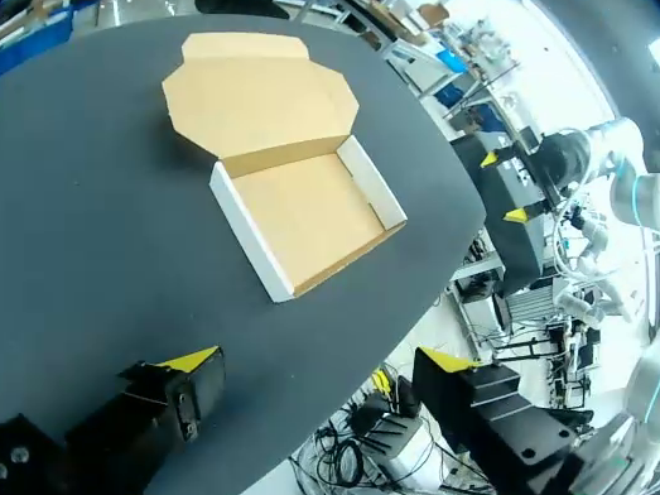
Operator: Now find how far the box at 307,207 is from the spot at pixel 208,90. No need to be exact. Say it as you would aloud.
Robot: Eighteen centimetres.
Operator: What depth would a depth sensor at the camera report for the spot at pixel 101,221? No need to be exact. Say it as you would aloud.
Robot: Eighteen centimetres.
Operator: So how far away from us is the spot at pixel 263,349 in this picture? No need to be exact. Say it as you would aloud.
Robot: Twenty-three centimetres.
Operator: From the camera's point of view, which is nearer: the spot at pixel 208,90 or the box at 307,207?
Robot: The spot at pixel 208,90.
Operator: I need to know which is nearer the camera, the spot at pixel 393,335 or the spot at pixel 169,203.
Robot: The spot at pixel 169,203.
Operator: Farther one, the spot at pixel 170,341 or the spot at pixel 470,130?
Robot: The spot at pixel 470,130.
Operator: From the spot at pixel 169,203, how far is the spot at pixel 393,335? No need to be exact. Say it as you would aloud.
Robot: Thirty centimetres.
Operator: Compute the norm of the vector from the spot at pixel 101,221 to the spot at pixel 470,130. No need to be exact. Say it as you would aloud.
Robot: Four hundred eleven centimetres.
